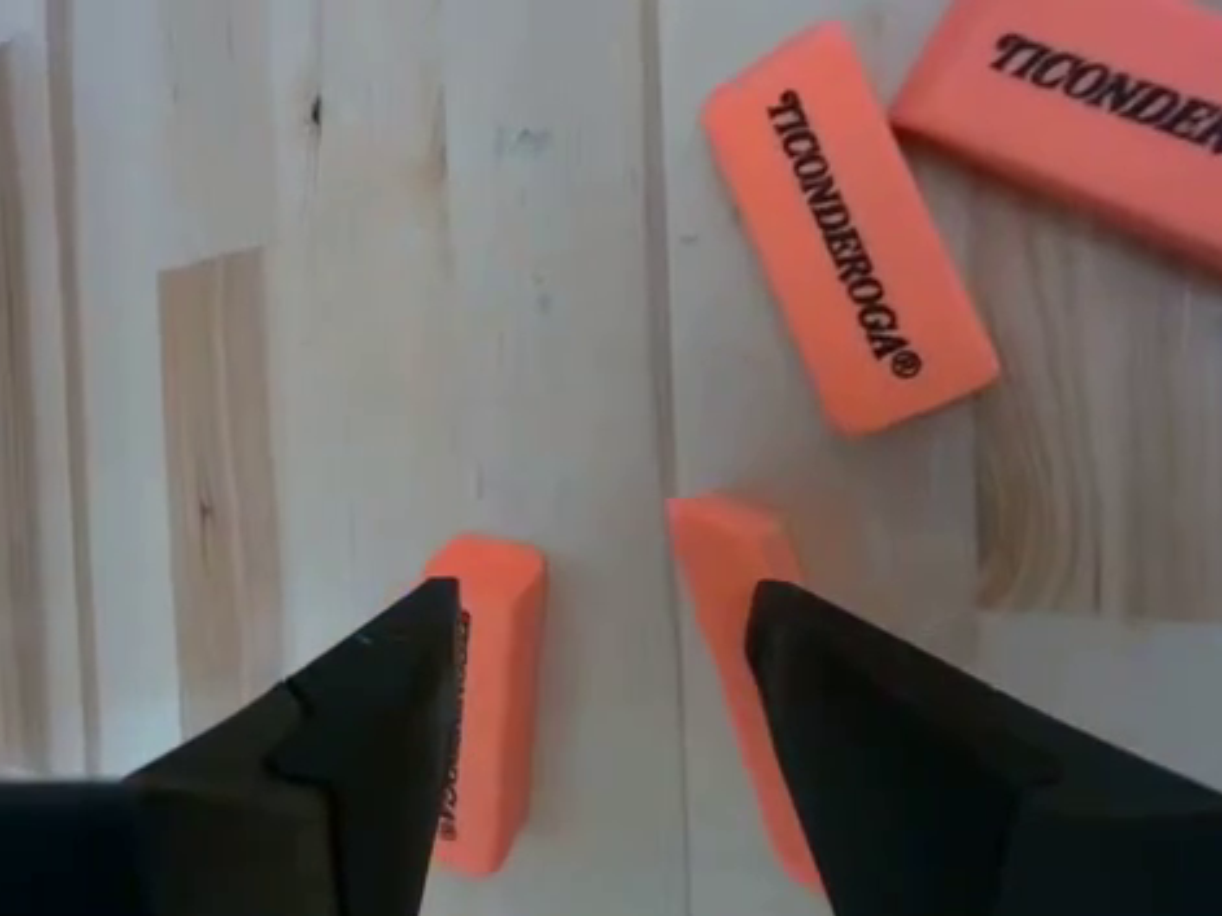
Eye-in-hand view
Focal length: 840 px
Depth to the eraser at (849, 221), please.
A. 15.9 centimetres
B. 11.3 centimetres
B. 11.3 centimetres
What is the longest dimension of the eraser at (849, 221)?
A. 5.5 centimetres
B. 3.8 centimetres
A. 5.5 centimetres
